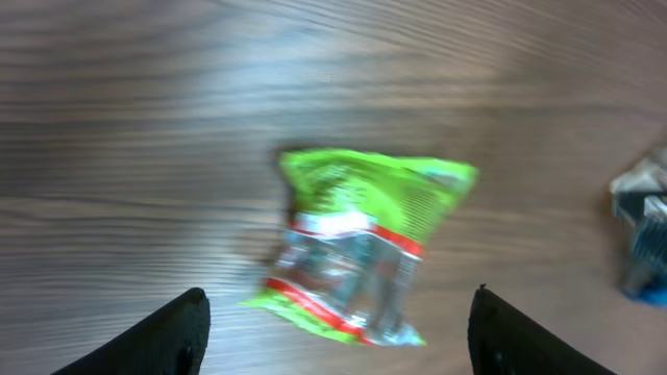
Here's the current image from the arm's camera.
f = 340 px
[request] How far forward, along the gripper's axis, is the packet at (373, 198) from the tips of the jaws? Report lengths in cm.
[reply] about 13.1cm
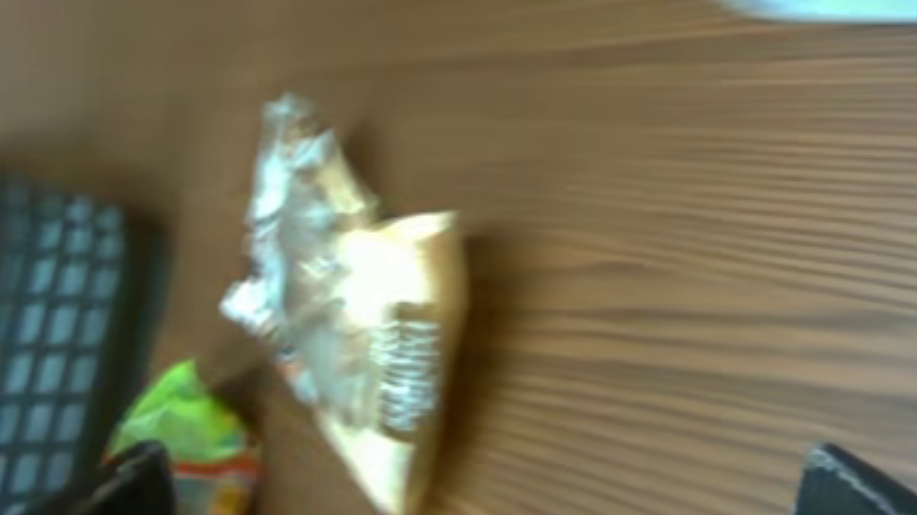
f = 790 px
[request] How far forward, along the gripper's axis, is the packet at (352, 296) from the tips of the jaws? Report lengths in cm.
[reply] about 25.6cm
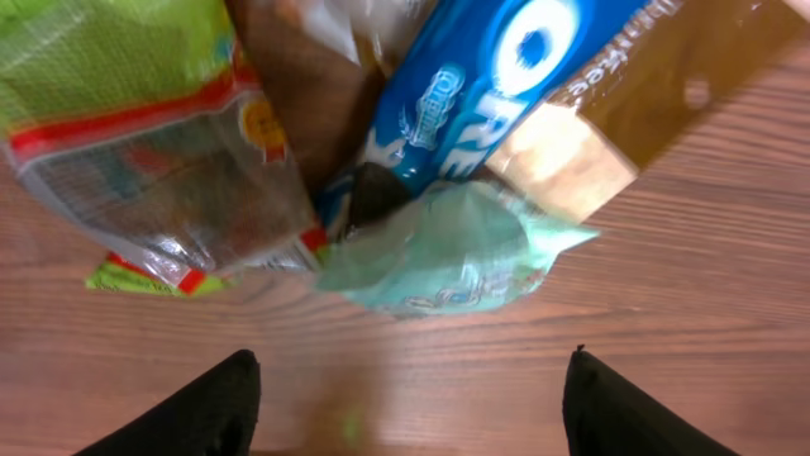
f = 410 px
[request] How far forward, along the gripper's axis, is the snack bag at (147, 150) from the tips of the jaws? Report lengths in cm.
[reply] about 7.8cm
